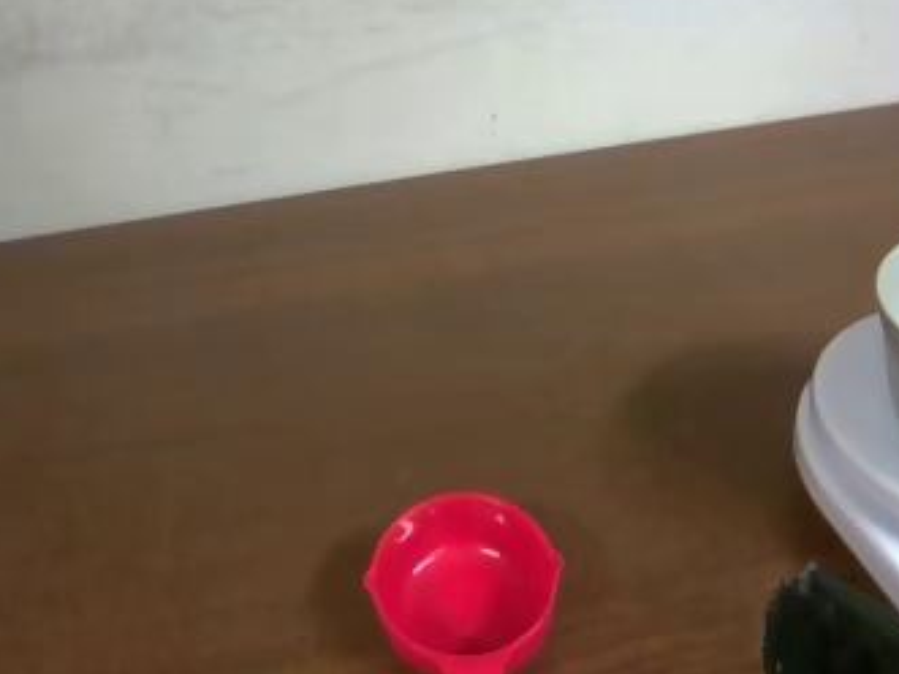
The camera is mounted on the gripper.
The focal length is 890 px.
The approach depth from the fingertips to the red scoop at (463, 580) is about 6.3 in.
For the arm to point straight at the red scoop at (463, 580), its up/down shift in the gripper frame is 5.8 in down.
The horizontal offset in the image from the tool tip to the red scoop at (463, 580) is 1.3 in to the right.
